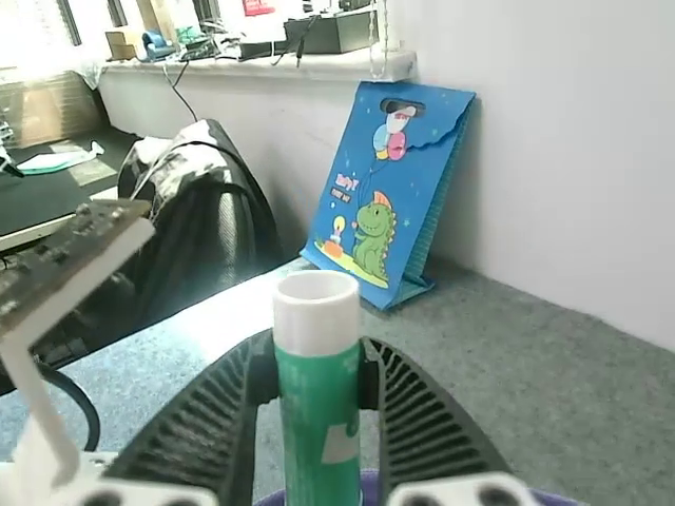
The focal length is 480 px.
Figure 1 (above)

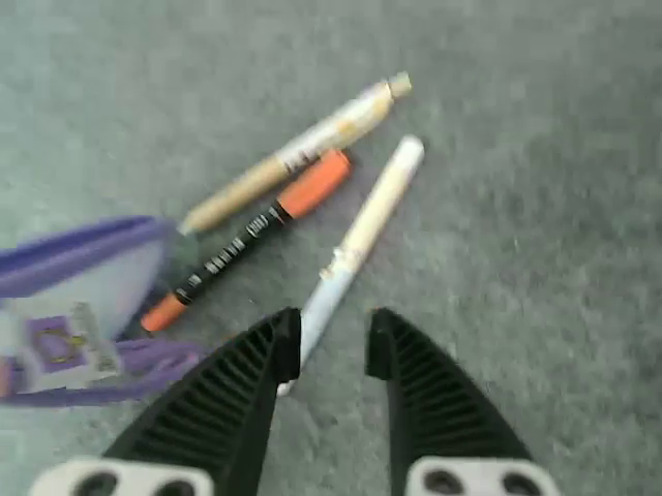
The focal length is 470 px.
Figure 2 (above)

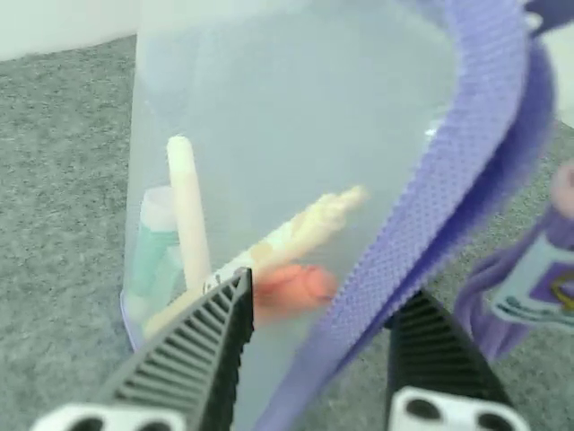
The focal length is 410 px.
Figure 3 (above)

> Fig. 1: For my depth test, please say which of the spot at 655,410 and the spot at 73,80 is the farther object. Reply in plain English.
the spot at 73,80
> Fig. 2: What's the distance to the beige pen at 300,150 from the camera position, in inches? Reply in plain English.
It's about 9.8 in away.
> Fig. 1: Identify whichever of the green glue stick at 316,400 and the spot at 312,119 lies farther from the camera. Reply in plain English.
The more distant is the spot at 312,119.
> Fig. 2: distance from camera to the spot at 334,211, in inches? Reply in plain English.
Maybe 9.7 in.
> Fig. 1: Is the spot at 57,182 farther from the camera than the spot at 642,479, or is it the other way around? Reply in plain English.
the spot at 57,182
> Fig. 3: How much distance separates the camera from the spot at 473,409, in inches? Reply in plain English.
About 2.9 in.
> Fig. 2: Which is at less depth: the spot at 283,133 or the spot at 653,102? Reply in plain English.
The spot at 653,102 is closest.
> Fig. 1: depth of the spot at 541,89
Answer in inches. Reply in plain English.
About 18.2 in.
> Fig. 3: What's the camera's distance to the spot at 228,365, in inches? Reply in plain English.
3.8 in, roughly.
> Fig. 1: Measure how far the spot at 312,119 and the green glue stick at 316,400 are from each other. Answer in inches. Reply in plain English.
Looks like 29.8 in.
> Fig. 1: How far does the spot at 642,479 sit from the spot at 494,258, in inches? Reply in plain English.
It comes to 11.1 in.
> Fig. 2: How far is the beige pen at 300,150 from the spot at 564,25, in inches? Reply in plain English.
About 5.4 in.
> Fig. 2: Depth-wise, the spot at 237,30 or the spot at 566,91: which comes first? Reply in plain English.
That would be the spot at 566,91.
